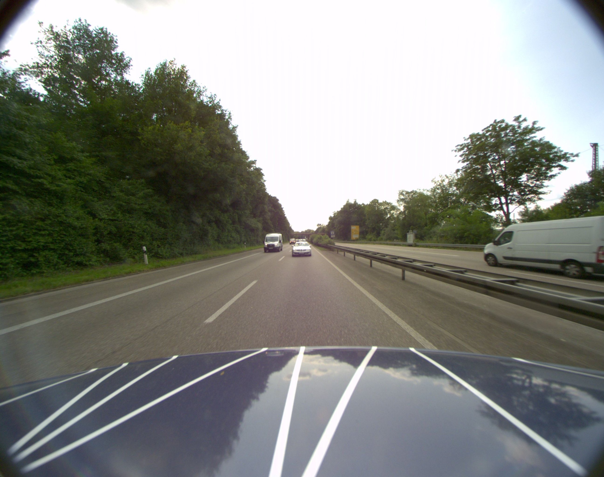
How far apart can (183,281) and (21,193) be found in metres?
7.42

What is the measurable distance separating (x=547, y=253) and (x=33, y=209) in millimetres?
21802

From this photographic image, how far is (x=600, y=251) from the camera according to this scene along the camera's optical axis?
7.65 metres

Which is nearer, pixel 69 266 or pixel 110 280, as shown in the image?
pixel 110 280

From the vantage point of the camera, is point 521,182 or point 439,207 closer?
point 521,182

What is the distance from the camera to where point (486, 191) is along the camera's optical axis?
20046 millimetres

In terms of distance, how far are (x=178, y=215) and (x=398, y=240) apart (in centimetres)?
4249

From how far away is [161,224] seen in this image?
18.4 meters

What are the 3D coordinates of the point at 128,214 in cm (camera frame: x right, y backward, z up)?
(-1170, -1422, 174)

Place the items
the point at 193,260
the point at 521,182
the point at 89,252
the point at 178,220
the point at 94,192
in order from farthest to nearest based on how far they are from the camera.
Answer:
the point at 521,182, the point at 178,220, the point at 193,260, the point at 94,192, the point at 89,252

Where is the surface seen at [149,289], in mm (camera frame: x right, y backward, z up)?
(-5600, -7751, -1777)

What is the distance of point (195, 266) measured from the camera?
1446 centimetres

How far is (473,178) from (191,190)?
28.7m

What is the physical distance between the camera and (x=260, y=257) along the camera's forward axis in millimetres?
20406

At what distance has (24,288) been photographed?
7.02 metres

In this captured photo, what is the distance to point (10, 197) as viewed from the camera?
8.53 m

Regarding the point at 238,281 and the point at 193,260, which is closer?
the point at 238,281

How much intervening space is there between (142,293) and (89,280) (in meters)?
3.79

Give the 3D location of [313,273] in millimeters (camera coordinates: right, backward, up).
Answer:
(495, -10476, -1611)

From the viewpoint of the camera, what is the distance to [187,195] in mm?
23661

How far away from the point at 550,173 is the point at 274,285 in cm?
2949

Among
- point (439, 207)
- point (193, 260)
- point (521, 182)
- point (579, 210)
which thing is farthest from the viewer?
point (439, 207)

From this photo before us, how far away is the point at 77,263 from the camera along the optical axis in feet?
33.6
